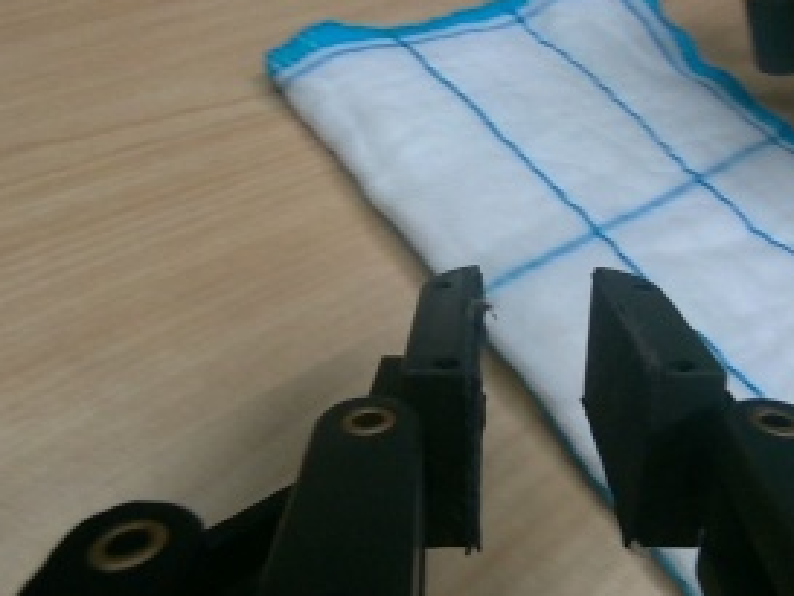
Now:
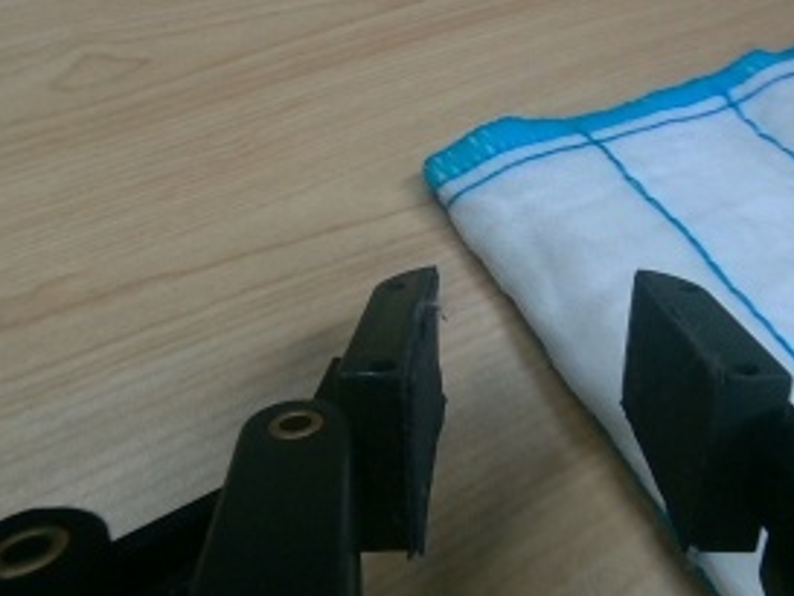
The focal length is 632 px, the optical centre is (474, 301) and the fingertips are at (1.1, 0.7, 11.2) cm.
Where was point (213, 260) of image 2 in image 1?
[93, 130]
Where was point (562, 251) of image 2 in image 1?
[375, 117]
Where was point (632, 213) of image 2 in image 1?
[429, 91]
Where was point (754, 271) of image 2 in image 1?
[527, 130]
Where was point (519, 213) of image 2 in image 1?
[338, 90]
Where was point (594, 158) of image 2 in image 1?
[401, 53]
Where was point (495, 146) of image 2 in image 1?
[320, 43]
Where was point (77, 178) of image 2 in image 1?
out of view
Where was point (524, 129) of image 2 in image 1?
[344, 31]
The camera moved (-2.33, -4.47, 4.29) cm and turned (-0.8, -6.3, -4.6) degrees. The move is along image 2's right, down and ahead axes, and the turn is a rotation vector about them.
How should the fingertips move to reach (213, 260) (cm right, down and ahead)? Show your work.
Match in image 1: (93, 130)
Lens distortion: small
With the camera's turn undone = (93, 130) rotated by (0.8, 6.3, 4.6) degrees = (195, 105)
Parallax in y = 105 - 260 = -155 px
Pixels from centre = 105 - 301 = -196 px
Depth = (focal length × move down - pixels from centre × move ahead) / parallax = (632 × (-4.47) - (-196) × 4.29) / (-155) = (-2825.04 - (-840.84)) / (-155) = -1984.2 / (-155) = 12.8 cm
Right of the camera = (x - centre x) × depth / focal length = (213 - 474) × 12.8 / 632 = -5.3 cm
Down from the camera = (y - centre y) × depth / focal length = (260 - 301) × 12.8 / 632 = -0.8 cm
From the fingertips = (right, down, depth) - fingertips = (-5.3, -0.8, 12.8) - (1.1, 0.7, 11.2) = (-6.4, -1.5, 1.6) cm
If I closed now, would that point be between the fingertips? no
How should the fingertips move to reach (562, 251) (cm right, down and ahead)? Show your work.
Match in image 1: (375, 117)
Lens distortion: small
With the camera's turn undone = (375, 117) rotated by (0.8, 6.3, 4.6) degrees = (460, 105)
Parallax in y = 105 - 251 = -146 px
Pixels from centre = 105 - 301 = -196 px
Depth = (focal length × move down - pixels from centre × move ahead) / parallax = (632 × (-4.47) - (-196) × 4.29) / (-146) = (-2825.04 - (-840.84)) / (-146) = -1984.2 / (-146) = 13.6 cm
Right of the camera = (x - centre x) × depth / focal length = (562 - 474) × 13.6 / 632 = 1.9 cm
Down from the camera = (y - centre y) × depth / focal length = (251 - 301) × 13.6 / 632 = -1.1 cm
From the fingertips = (right, down, depth) - fingertips = (1.9, -1.1, 13.6) - (1.1, 0.7, 11.2) = (0.8, -1.8, 2.4) cm
If I closed now, would that point be between the fingertips? no
